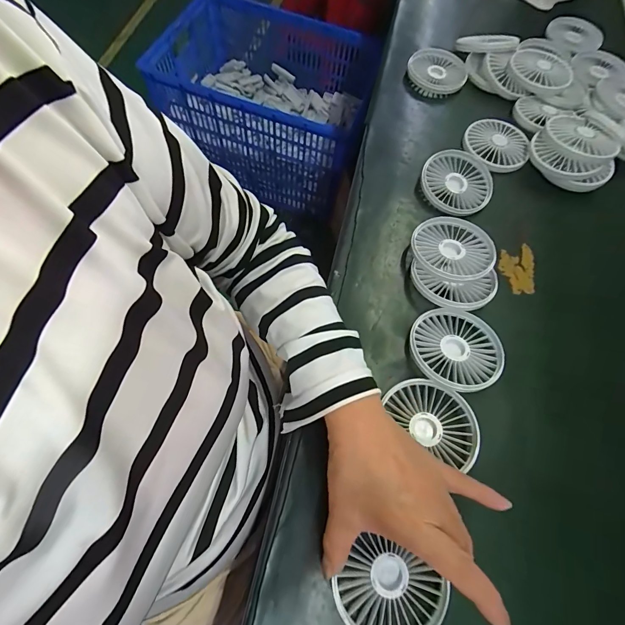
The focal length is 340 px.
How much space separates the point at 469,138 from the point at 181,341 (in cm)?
47.3

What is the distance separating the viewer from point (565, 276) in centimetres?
39.3

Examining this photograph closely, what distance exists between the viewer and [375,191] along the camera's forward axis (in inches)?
16.66

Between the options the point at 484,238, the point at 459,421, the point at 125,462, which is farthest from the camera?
the point at 484,238

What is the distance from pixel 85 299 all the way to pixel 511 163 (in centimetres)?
50.4

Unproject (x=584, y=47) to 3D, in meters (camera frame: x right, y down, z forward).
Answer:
(0.464, -0.453, 0.578)

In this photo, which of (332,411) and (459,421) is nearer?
(332,411)

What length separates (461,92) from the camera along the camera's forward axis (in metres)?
0.51

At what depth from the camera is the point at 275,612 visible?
25.8cm

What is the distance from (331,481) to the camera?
0.810 ft

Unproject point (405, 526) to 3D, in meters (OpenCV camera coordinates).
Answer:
(0.061, 0.141, 0.222)

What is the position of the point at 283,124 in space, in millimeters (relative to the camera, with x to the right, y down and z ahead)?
(-80, -523, 943)

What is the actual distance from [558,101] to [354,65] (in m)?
0.86

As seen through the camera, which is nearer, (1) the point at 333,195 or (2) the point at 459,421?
(2) the point at 459,421

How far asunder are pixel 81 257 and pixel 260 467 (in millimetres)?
256

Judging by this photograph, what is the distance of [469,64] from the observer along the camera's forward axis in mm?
517

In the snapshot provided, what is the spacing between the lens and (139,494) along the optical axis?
0.597 ft

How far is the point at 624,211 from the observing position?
0.44 m

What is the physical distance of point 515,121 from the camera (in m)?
0.47

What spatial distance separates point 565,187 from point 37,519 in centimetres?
58.9

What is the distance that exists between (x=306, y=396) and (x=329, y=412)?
2.4cm

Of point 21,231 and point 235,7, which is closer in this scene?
point 21,231

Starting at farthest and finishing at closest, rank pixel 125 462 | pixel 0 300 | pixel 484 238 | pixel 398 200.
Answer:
1. pixel 398 200
2. pixel 484 238
3. pixel 125 462
4. pixel 0 300
